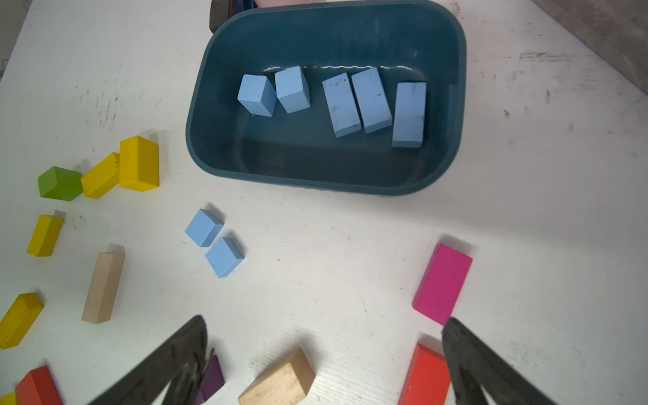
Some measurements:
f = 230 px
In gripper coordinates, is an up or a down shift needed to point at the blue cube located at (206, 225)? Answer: down
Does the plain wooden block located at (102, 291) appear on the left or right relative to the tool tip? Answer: left
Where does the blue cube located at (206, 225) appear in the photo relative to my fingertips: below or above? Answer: Above
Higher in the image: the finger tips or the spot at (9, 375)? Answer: The finger tips
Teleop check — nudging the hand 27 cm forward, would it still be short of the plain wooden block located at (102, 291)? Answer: No
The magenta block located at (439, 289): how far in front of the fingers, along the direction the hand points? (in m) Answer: 0.084
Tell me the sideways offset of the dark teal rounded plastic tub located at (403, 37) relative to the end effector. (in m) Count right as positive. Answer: +0.075
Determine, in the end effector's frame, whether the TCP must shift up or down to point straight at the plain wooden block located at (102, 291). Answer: down
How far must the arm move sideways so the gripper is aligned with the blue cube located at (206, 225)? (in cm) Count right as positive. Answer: -13.5
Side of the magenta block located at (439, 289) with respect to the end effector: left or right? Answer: right
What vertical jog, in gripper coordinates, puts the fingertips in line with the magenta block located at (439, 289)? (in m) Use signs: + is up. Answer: -0.065
